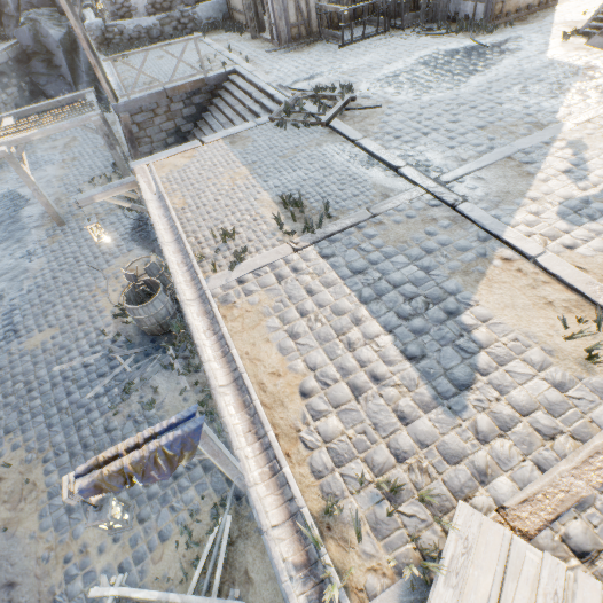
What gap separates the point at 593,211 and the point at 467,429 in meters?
3.97

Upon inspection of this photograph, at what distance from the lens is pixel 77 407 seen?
8246 millimetres

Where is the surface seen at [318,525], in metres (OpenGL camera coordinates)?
(0.15, -1.89, -3.25)

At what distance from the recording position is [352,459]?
354cm

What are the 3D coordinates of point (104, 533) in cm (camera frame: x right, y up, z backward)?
(-333, -391, -658)

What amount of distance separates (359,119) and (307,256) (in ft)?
14.8

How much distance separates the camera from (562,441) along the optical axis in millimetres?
3350

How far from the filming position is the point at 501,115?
728 cm

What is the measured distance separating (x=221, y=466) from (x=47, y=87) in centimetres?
2491

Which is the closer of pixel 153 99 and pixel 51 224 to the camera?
pixel 153 99

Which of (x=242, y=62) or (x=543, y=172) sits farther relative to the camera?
(x=242, y=62)

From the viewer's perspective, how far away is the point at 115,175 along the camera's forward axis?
15060 mm

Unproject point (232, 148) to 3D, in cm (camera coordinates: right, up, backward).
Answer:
(-155, 347, -809)

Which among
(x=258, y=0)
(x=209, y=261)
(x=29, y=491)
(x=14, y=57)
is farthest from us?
(x=14, y=57)

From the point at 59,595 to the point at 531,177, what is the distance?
10.1 metres

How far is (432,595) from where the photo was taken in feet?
8.97

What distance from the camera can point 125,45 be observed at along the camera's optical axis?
611 inches

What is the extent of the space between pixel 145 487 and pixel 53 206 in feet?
34.1

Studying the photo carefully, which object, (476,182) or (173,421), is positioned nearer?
(173,421)

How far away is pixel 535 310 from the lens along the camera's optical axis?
167 inches

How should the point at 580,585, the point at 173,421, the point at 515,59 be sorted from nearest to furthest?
1. the point at 580,585
2. the point at 173,421
3. the point at 515,59

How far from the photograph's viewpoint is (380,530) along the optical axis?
124 inches

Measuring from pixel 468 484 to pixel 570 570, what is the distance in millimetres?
817
